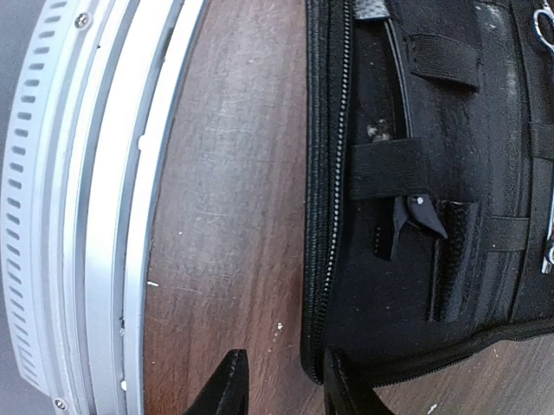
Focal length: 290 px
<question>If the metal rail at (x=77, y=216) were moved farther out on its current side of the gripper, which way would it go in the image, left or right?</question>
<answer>left</answer>
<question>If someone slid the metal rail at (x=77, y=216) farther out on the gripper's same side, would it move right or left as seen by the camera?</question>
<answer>left</answer>
